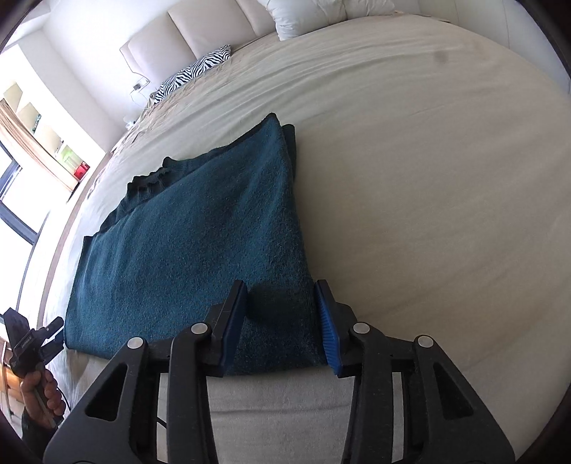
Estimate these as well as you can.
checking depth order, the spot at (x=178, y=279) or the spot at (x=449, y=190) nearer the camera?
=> The spot at (x=449, y=190).
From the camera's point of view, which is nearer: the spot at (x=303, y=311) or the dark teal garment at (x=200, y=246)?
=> The spot at (x=303, y=311).
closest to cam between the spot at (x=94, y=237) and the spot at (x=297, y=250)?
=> The spot at (x=297, y=250).
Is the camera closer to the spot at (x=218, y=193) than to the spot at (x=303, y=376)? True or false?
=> False.
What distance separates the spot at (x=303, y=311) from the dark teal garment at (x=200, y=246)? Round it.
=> 12 centimetres.
